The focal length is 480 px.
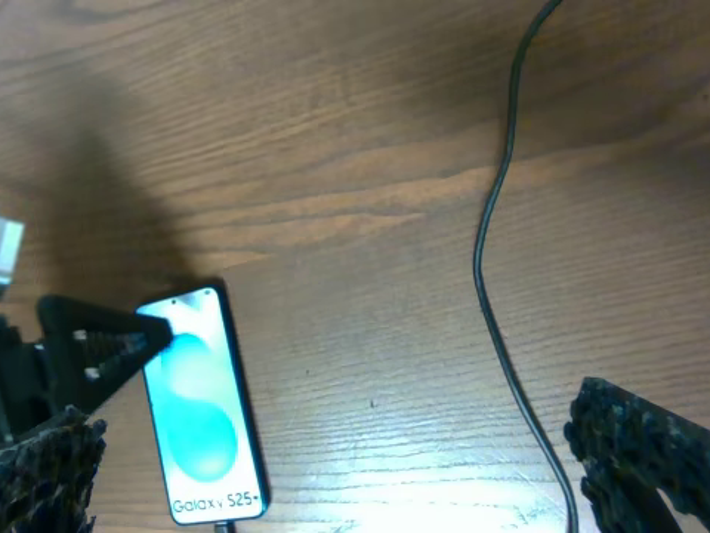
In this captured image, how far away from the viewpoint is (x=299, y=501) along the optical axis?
0.312 meters

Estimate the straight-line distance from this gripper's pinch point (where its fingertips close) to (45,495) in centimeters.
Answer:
4.7

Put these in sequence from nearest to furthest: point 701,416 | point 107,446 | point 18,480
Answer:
1. point 18,480
2. point 701,416
3. point 107,446

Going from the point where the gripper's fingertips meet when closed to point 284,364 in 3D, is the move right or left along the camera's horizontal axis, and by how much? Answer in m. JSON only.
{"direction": "left", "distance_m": 0.039}

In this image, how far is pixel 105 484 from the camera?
1.126ft

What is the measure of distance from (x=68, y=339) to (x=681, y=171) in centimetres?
33.9

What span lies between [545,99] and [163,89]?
0.267 meters

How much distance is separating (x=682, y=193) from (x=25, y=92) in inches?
18.98

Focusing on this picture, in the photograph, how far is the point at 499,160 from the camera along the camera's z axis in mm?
298

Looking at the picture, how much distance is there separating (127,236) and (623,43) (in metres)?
0.349

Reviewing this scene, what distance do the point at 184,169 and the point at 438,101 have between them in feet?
0.607

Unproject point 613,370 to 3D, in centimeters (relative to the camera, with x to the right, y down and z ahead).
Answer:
(14.2, 5.8, 27.8)

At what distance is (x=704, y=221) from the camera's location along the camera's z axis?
0.898ft

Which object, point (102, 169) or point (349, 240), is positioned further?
point (102, 169)

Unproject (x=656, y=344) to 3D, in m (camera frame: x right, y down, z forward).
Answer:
(0.163, 0.042, 0.275)

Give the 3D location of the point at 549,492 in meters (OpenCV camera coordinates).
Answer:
(0.110, 0.128, 0.281)

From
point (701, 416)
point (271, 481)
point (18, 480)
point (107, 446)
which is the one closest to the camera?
point (18, 480)

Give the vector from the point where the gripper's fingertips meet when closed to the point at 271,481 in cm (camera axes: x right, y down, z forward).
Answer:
(-4.8, 10.9, 22.2)

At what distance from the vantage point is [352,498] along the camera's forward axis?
0.999 ft

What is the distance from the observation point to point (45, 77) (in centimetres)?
37.8

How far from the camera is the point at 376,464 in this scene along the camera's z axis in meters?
0.303

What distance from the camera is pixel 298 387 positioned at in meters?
0.316

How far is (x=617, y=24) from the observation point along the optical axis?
0.950ft

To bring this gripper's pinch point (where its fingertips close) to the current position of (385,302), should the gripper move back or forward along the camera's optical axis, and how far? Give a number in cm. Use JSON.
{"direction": "forward", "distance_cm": 21.3}

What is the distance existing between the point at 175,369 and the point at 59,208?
0.168 m

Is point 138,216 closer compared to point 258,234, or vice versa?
point 258,234

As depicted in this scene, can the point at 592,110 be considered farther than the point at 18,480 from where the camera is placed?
Yes
